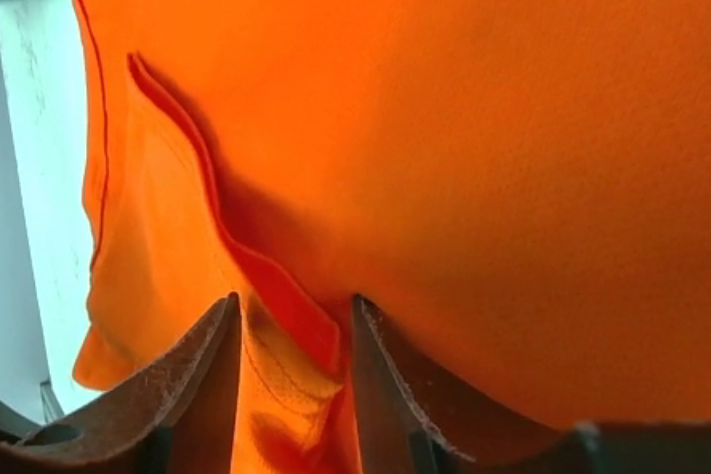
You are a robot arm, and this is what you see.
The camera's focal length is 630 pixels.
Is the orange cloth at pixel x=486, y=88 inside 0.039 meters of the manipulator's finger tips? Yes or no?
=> no
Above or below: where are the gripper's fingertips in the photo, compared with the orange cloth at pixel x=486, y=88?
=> below
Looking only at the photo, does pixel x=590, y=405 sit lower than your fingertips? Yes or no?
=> yes
